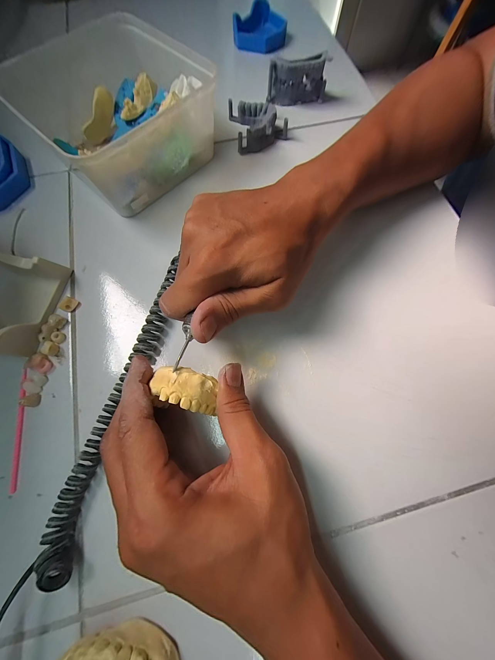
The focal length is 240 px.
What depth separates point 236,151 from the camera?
27.4 cm

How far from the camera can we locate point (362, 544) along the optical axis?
6.44 inches

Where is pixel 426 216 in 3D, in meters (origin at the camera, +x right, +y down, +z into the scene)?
(0.192, -0.122, 0.254)

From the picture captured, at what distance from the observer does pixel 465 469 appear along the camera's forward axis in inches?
7.00

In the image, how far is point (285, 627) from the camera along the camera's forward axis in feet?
0.354

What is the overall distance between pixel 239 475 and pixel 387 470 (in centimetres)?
12.4

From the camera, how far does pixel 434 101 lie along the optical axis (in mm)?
203

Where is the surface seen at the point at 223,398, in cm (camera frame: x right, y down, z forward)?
(-1.6, 4.5, 15.5)

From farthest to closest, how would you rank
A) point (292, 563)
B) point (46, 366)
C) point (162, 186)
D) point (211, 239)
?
point (162, 186) > point (46, 366) > point (211, 239) > point (292, 563)

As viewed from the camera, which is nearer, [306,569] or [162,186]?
[306,569]

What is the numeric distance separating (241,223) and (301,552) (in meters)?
0.185

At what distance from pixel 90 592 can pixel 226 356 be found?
7.16 inches

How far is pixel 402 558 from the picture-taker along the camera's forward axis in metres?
0.162

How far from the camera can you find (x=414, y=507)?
0.171 m

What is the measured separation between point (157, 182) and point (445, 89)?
27.2cm

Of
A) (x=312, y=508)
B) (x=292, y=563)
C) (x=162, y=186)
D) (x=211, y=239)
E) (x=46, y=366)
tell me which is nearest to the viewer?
(x=292, y=563)

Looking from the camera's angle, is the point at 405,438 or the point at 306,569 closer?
the point at 306,569

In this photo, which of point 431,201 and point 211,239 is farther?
point 431,201

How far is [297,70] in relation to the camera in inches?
10.86

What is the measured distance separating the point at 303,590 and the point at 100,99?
0.426 m

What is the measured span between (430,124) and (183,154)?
0.750ft

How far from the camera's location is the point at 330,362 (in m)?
0.204

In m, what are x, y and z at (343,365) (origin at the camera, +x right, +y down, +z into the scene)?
(0.083, 0.030, 0.203)
